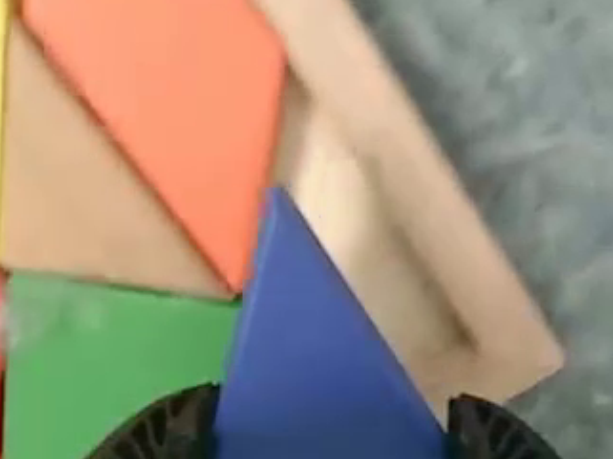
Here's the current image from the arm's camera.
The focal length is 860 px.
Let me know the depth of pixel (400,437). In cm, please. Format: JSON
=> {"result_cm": 12.5}
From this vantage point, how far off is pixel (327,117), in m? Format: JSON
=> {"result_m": 0.135}
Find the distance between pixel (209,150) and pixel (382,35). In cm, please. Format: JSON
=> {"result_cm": 3.2}
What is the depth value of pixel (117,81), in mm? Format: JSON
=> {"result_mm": 131}
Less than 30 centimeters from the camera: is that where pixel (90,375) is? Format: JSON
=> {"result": true}
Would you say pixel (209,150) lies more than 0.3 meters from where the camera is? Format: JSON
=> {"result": false}
